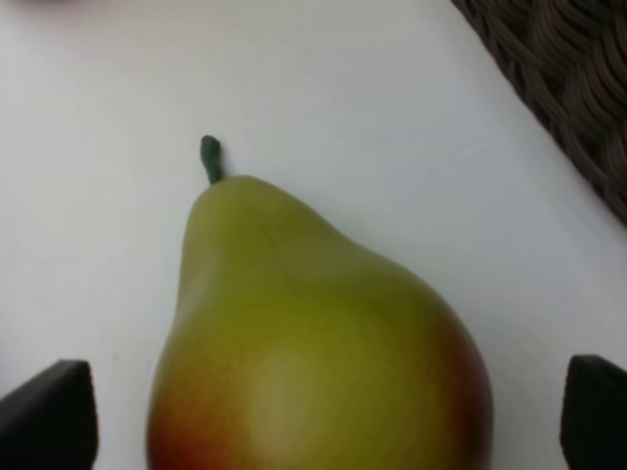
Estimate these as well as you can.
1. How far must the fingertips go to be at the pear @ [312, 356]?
3.0 centimetres
